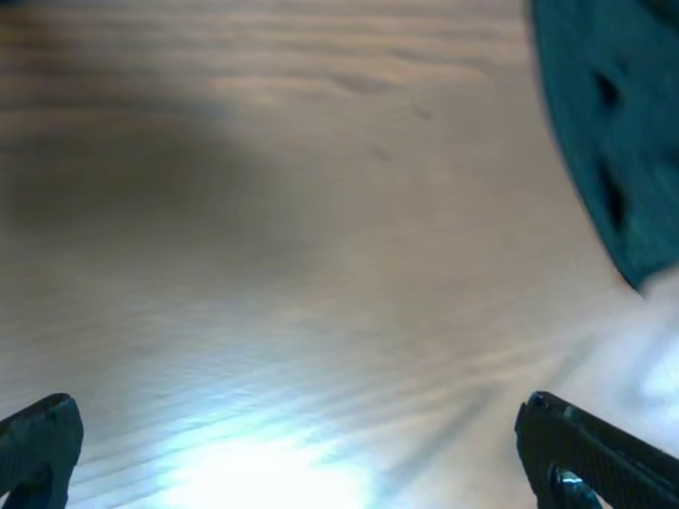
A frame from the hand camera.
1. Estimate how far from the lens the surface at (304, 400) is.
226 millimetres.
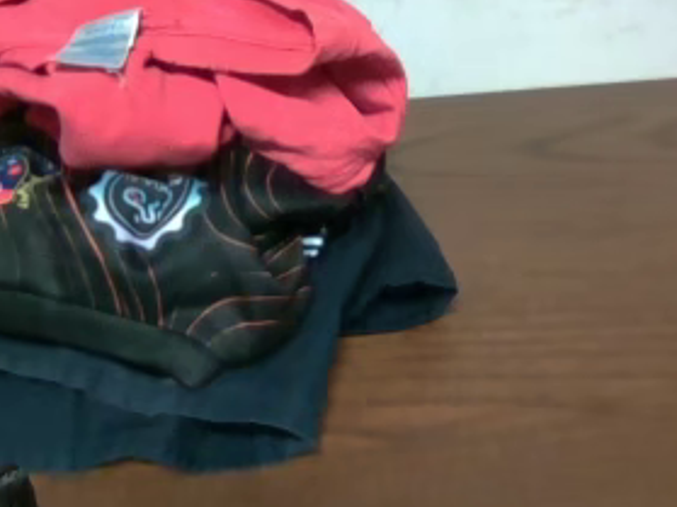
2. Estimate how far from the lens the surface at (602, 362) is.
351 millimetres.
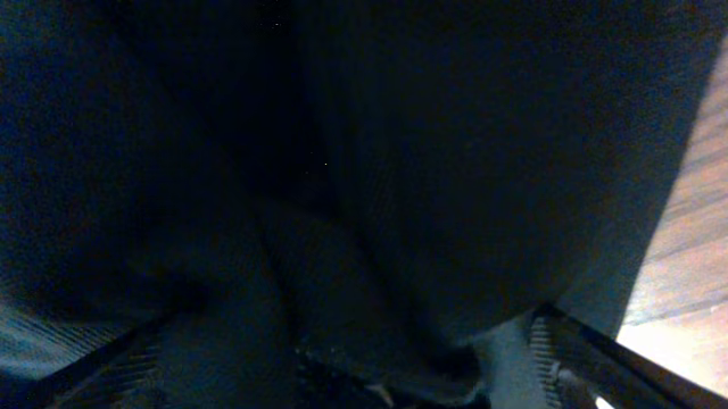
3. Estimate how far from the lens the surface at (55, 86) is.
79 millimetres.
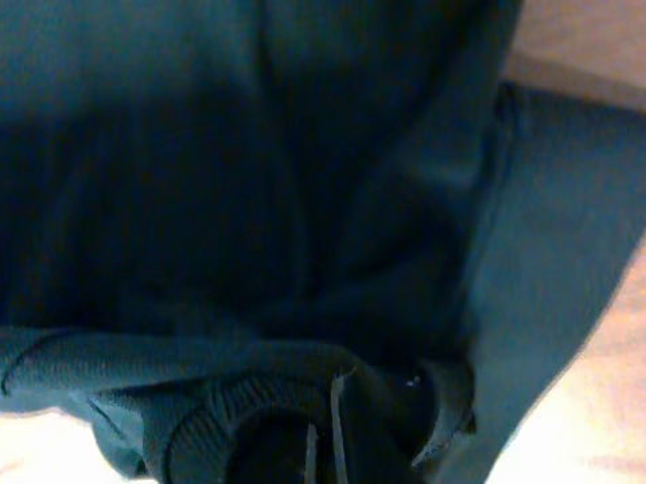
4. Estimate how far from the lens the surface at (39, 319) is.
214 millimetres.
